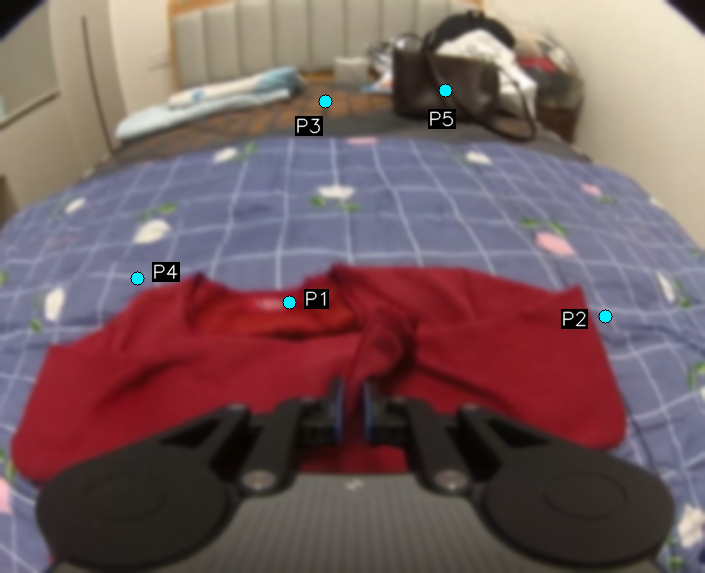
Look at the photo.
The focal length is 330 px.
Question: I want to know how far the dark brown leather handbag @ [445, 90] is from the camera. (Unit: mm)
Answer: 662 millimetres, roughly.

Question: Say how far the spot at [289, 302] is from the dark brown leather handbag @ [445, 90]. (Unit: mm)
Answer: approx 715 millimetres

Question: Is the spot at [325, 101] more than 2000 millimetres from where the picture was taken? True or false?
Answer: False

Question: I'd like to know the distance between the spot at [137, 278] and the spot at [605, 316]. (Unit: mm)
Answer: Close to 500 millimetres.

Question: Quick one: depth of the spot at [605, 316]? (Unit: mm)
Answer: 266 millimetres, roughly.

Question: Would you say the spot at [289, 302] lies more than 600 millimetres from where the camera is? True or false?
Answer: False

